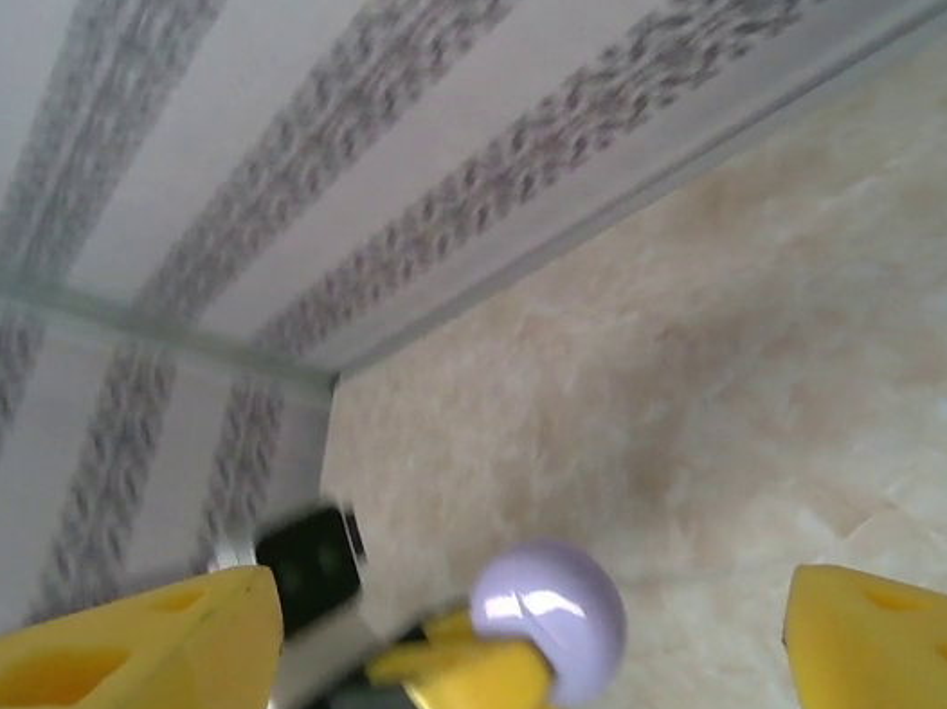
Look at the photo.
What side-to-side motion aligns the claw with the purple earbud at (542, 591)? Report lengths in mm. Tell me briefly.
For the purple earbud at (542, 591): 3 mm right.
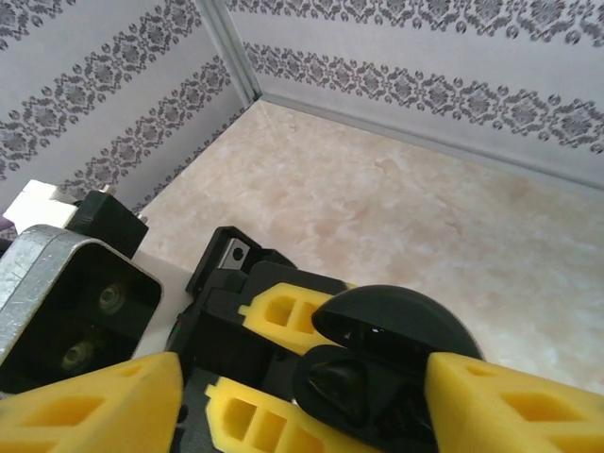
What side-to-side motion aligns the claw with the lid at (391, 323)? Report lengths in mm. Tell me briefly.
For the lid at (391, 323): 21 mm right.
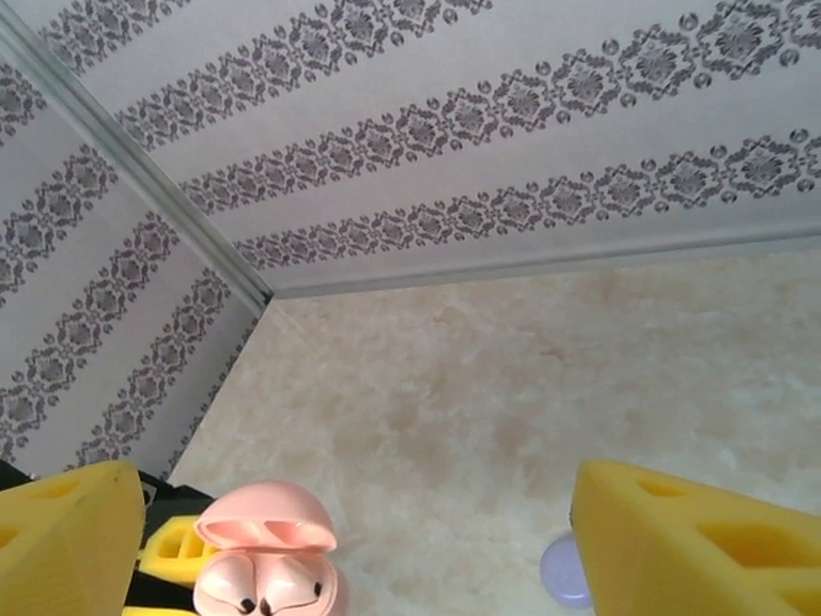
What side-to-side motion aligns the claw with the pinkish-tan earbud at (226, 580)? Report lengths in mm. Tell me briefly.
For the pinkish-tan earbud at (226, 580): 39 mm left.
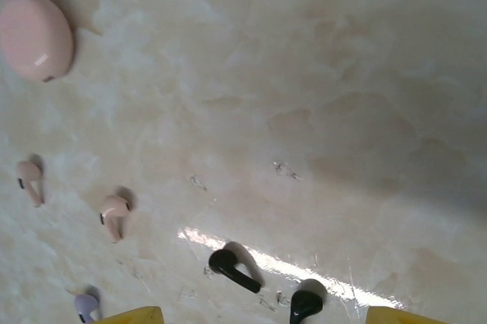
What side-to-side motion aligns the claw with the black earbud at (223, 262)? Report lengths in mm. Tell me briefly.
For the black earbud at (223, 262): 22 mm left.
